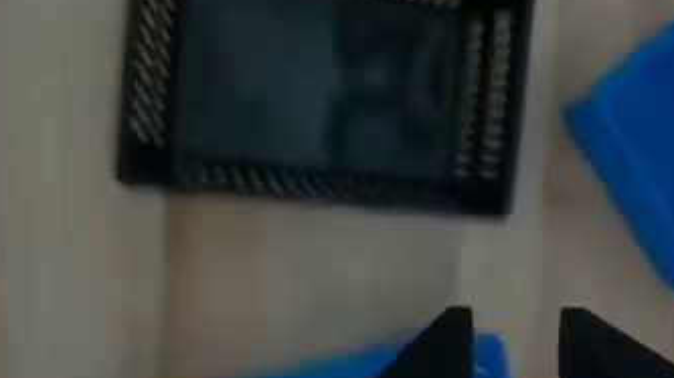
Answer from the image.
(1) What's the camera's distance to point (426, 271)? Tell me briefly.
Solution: About 328 millimetres.
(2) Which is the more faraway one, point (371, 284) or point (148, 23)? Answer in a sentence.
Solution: I think point (371, 284).
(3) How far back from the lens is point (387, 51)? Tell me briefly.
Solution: Around 319 millimetres.
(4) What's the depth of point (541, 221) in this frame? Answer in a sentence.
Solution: It's 340 millimetres away.
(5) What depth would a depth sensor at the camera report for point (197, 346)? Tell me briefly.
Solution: About 308 millimetres.
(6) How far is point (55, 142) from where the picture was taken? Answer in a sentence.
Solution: It's roughly 295 millimetres from the lens.
